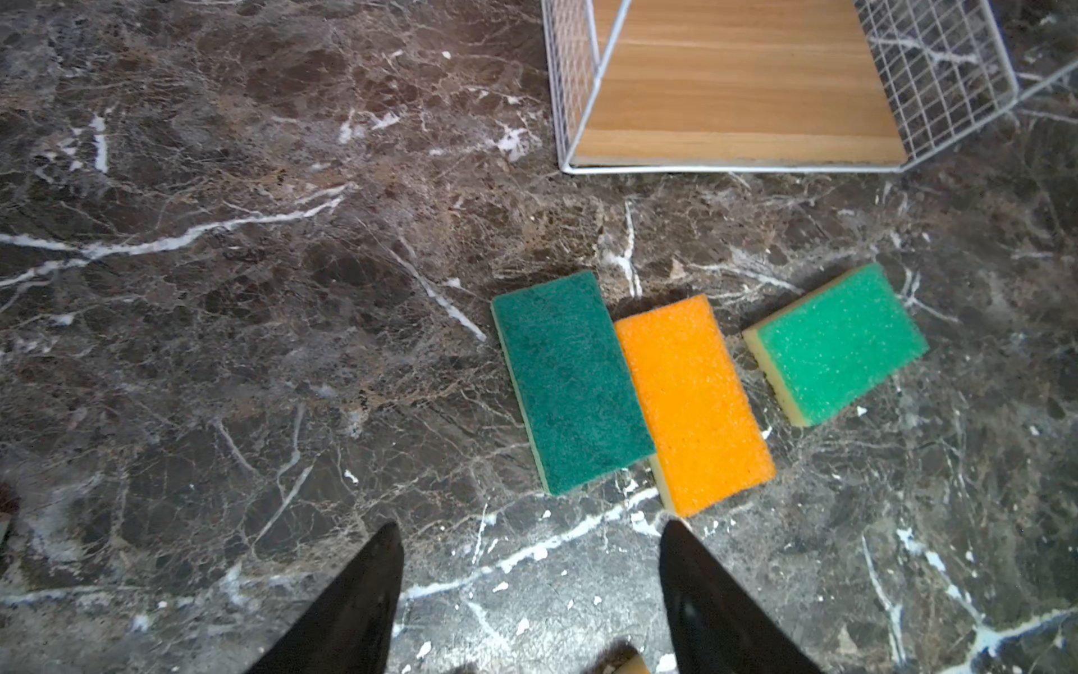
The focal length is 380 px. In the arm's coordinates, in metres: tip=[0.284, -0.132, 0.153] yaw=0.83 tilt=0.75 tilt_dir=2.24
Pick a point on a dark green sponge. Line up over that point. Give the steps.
Dark green sponge: at (569, 379)
Going straight down, the gripper lands at: (489, 481)
Error right in the image ≈ 0.046 m
Error up in the image ≈ 0.056 m
Image right, in the arm's axes = (cos(yaw), sin(yaw)) = (cos(0.83), sin(0.83)) = (0.675, 0.738)
Image up, in the arm's axes = (-sin(yaw), cos(yaw)) = (-0.738, 0.675)
Move = error right × image right + error up × image up = 0.046 × (0.675, 0.738) + 0.056 × (-0.738, 0.675) = (-0.010, 0.072) m
New position = tip + move = (0.284, -0.132) + (-0.010, 0.072) = (0.274, -0.060) m
Distance to move = √((-0.010)² + 0.072²) = 0.073 m
Lined up before the move (within 0.02 m)? 0.073 ≥ 0.02, so no
